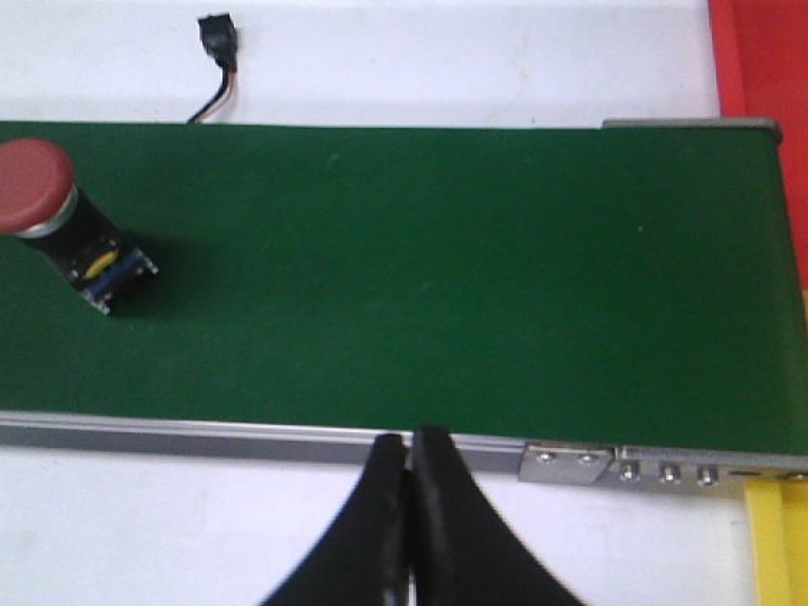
Without any mirroring error, which side of the gripper does the red cap at (19, 184) show up on in the camera image, right or left?

left

If the camera turned toward the red cap at (19, 184) and badly overshot, from which edge of the view would the red cap at (19, 184) leave, right or left?

right

